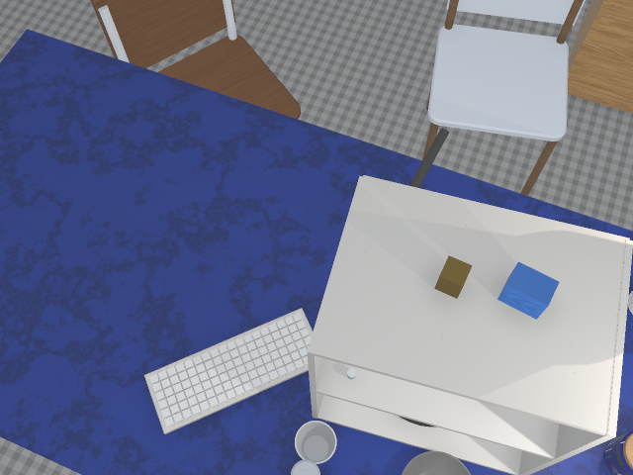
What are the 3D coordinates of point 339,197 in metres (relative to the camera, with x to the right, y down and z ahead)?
(0.055, -0.095, 1.590)

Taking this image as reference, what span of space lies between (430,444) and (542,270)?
19.80 inches

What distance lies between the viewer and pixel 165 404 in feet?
4.476

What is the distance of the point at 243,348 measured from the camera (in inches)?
55.64

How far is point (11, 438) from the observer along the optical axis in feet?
4.442

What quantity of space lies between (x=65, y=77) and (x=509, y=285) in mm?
1331

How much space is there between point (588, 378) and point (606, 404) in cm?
3.9

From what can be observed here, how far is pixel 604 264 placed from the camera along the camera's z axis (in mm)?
1000

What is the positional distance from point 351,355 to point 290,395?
1.580ft

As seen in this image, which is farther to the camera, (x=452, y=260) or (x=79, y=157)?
(x=79, y=157)

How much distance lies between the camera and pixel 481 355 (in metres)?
0.942

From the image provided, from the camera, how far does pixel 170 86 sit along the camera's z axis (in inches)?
68.46

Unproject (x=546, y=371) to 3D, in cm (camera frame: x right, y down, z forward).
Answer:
(31.9, 18.6, 93.1)

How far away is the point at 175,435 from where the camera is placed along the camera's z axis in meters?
1.353

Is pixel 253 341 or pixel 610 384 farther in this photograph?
pixel 253 341

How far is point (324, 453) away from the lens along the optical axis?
1.331 m

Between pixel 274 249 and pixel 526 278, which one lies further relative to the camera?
pixel 274 249
